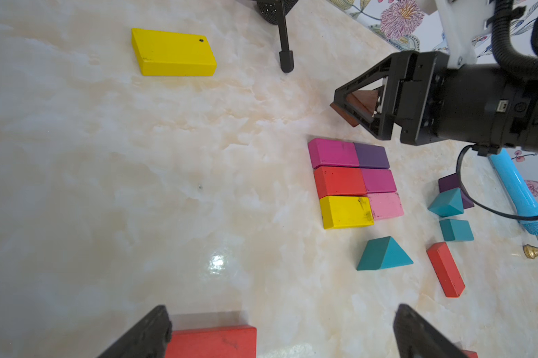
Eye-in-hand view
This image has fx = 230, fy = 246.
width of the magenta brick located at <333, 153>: 29 mm
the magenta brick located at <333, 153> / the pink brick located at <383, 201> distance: 83 mm
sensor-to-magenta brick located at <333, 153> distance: 252 mm
